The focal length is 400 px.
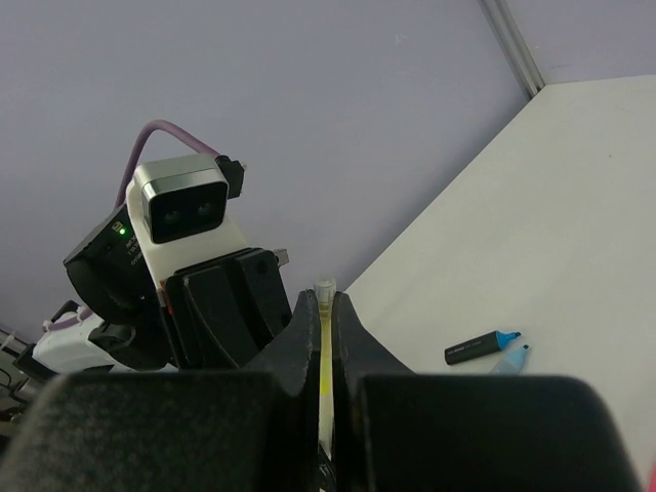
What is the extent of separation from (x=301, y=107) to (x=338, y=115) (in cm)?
7.1

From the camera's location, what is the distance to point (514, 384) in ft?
0.110

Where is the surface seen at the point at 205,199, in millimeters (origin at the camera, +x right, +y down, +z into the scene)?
(-66, -27, 210)

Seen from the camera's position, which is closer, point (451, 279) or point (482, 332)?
point (482, 332)

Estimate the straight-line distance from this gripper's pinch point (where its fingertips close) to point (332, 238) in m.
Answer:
0.648

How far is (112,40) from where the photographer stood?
58.0 cm

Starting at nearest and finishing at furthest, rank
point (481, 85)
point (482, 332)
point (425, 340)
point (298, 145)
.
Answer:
point (482, 332) → point (425, 340) → point (298, 145) → point (481, 85)

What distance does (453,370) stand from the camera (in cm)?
51.5

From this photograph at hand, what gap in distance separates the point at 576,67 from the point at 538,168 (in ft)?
0.815

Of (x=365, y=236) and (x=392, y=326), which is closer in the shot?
(x=392, y=326)

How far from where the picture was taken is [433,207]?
795mm

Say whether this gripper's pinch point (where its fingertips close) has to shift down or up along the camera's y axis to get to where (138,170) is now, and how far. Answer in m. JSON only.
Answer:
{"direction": "up", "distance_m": 0.059}

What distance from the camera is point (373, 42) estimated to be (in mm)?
712

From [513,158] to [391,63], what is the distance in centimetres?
28.5

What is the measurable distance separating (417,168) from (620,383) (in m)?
0.535

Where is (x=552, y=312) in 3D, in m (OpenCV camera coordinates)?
(0.266, 0.074, 0.479)

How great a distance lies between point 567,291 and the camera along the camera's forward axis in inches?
19.10

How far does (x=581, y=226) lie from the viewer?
53.5cm

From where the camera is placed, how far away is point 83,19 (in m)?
0.562

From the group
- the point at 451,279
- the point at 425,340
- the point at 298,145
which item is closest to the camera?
the point at 425,340

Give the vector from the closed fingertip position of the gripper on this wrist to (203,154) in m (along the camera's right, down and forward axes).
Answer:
(-0.067, -0.071, 0.064)

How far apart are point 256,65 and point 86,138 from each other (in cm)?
28.9

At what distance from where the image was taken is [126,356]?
323 mm

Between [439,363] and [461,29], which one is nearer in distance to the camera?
[439,363]

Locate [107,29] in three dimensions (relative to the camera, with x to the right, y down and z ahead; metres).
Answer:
(-0.326, -0.320, 0.574)

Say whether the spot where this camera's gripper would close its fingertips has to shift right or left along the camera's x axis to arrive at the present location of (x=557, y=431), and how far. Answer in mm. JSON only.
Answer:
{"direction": "right", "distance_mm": 19}

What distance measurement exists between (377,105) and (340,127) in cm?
8.4
